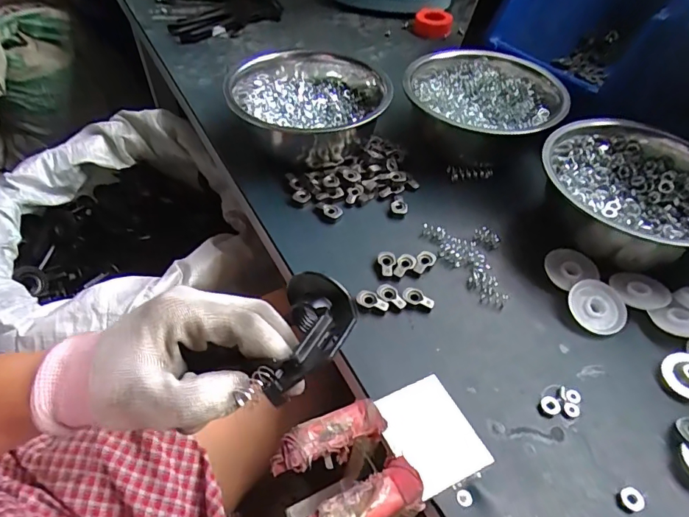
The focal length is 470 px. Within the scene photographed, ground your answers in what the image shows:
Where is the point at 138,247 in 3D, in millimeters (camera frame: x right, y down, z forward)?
(-332, -17, 758)

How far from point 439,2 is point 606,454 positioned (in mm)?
689

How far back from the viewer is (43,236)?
28.70 inches

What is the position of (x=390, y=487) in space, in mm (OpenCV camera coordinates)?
(28, 141, 292)

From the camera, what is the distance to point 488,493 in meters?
0.32

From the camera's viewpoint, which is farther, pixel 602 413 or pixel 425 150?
pixel 425 150

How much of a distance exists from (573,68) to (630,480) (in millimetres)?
545

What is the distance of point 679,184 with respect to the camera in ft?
1.55

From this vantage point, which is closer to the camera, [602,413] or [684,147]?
[602,413]

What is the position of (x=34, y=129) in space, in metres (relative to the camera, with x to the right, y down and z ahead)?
(-0.870, -0.363, 1.327)

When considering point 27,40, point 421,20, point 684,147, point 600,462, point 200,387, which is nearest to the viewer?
point 200,387

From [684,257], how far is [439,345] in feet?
0.79

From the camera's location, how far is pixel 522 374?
1.249 feet

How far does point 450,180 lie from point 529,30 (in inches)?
10.99

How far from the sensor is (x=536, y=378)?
0.38 m

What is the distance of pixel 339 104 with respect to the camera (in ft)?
1.88

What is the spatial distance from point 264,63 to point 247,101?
51mm

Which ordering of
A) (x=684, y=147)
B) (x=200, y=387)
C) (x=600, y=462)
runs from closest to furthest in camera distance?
(x=200, y=387)
(x=600, y=462)
(x=684, y=147)

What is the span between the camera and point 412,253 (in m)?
0.46

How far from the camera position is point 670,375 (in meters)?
0.38

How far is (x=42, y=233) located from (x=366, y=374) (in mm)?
617

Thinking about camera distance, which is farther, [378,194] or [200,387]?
[378,194]

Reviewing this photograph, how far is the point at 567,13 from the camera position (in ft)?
2.12
